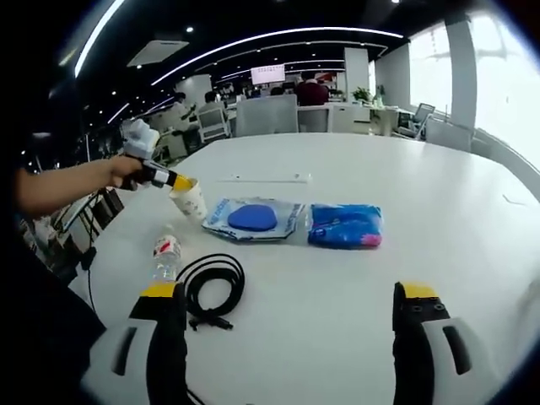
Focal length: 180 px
**Question:** Is the spot at pixel (305, 266) out past 0.22 m from the camera?
**Answer:** yes

**Question:** Depth check: which is nearer the camera, the spot at pixel (321, 76) or the spot at pixel (391, 72)? Reply in plain English.
**Answer:** It's the spot at pixel (391, 72).

**Question:** From the camera, how far is the spot at pixel (143, 127)? Reply in plain English.
**Answer:** Somewhere near 0.24 m.

**Question:** Which is nearer to us in this shot, the spot at pixel (245, 89) or the spot at pixel (394, 118)? Reply in plain English.
**Answer:** Going with the spot at pixel (394, 118).

